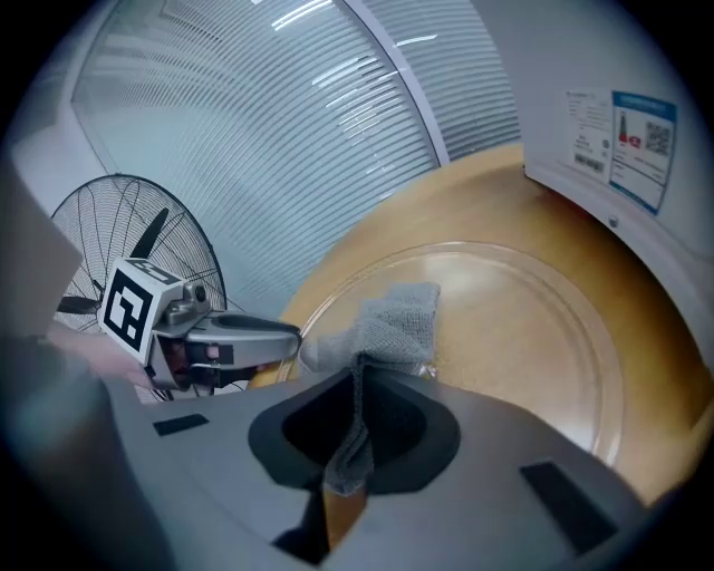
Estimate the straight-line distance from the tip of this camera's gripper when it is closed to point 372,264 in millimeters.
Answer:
127

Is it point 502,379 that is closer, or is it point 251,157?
point 502,379

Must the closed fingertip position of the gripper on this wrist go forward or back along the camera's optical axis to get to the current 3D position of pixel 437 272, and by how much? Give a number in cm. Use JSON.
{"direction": "forward", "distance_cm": 3.5}

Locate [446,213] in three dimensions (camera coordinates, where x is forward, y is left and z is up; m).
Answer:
(0.202, -0.119, 0.095)

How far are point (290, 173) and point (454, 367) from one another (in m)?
0.57

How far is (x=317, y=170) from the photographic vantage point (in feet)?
1.41

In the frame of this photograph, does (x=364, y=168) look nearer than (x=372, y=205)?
Yes

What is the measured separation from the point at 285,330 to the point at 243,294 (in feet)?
2.56

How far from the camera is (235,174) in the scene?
0.41 metres

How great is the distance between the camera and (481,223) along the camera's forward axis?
15.8cm

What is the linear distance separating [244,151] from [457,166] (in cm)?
57.8

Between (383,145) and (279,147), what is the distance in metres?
0.29

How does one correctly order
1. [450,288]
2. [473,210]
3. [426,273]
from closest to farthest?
[450,288] → [426,273] → [473,210]

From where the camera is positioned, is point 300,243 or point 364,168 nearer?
point 364,168

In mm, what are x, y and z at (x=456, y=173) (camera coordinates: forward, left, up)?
(275, -198, 223)

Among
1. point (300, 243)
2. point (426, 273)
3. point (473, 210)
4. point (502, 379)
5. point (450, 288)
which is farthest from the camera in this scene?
point (300, 243)

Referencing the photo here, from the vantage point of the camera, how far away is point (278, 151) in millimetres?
382

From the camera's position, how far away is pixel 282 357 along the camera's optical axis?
14.7 cm

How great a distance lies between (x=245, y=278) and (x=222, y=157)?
0.50 metres

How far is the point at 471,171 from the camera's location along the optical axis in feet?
0.83

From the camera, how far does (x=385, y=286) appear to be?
0.17 meters

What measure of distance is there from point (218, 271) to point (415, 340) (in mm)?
546

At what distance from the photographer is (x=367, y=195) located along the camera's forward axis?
484 millimetres

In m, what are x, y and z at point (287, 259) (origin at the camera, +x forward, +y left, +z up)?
(0.633, 0.281, 0.098)

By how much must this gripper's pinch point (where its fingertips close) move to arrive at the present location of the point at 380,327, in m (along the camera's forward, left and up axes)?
(0.005, -0.022, 0.024)

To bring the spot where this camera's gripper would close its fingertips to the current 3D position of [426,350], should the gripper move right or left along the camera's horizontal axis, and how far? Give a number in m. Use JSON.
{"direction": "right", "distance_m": 0.054}

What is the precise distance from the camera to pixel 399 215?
26.3 cm
